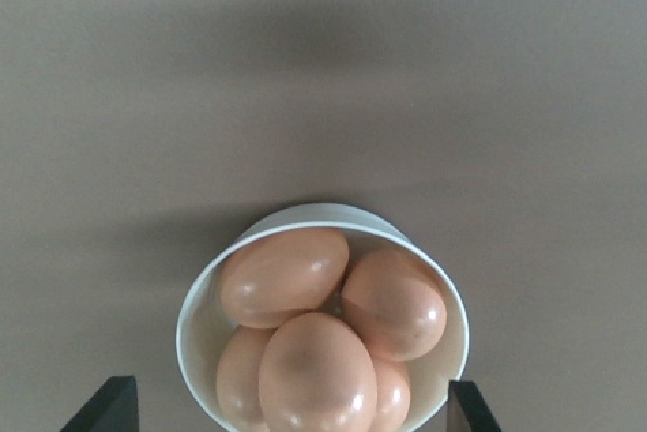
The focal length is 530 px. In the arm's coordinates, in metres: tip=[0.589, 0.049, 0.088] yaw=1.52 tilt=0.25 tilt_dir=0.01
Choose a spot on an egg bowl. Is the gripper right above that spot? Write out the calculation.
Egg bowl: at (203, 329)
Going straight down, the gripper lands at: (301, 319)
Error right in the picture ≈ -0.044 m
Error up in the picture ≈ -0.020 m
Picture right, in the arm's axes = (cos(yaw), sin(yaw)) = (cos(1.52), sin(1.52)) = (0.051, 0.999)
Picture up, in the arm's axes = (-sin(yaw), cos(yaw)) = (-0.999, 0.051)
Move = error right × picture right + error up × picture up = -0.044 × (0.051, 0.999) + (-0.020) × (-0.999, 0.051) = (0.018, -0.045) m
New position = tip + move = (0.589, 0.049) + (0.018, -0.045) = (0.607, 0.004) m
Length of the move = √(0.018² + (-0.045)²) = 0.048 m
Lined up (within 0.02 m)? 0.048 ≥ 0.02, so no
